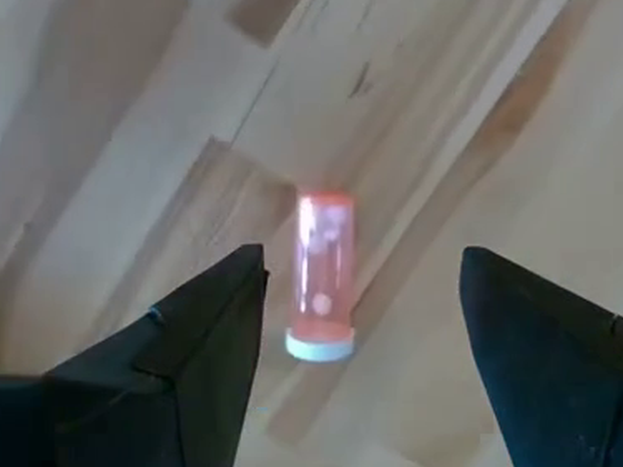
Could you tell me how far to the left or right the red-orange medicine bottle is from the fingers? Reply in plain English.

1.2 cm to the left.

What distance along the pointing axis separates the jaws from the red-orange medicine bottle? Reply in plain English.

9.8 cm ahead.

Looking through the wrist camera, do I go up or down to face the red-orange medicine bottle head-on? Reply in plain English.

Down from the camera's view.

